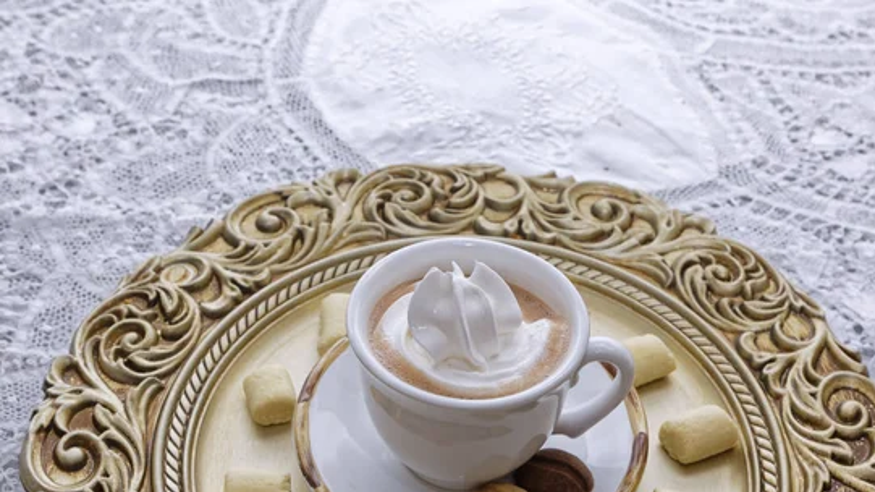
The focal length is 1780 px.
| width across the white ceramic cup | 8.9 cm |
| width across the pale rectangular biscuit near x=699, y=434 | 1.9 cm |
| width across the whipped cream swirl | 5.9 cm |
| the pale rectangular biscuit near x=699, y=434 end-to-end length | 3.0 cm |
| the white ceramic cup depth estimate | 62.4 cm |
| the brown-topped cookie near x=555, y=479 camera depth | 66.3 cm |
